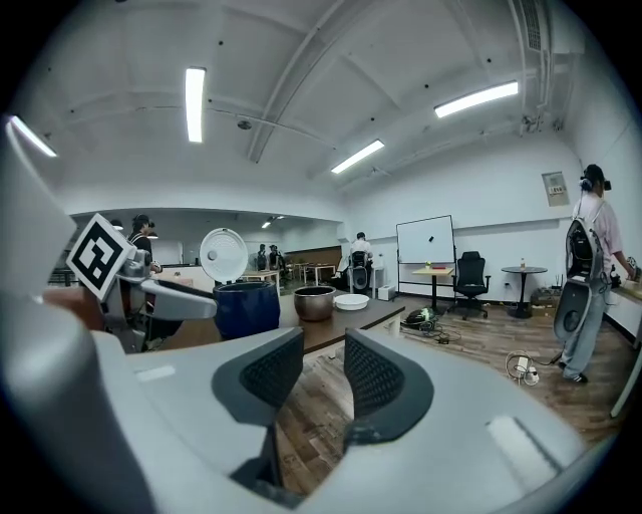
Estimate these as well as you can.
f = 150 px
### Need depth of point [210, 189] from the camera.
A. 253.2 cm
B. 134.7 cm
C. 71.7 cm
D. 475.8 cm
A.

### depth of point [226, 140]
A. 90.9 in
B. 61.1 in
A.

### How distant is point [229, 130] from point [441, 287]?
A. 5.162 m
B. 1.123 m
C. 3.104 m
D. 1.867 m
A.

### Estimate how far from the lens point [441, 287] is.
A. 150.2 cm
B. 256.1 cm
B.

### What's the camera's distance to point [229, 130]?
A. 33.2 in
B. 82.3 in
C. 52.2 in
B.

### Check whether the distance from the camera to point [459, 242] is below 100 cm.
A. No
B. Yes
A.

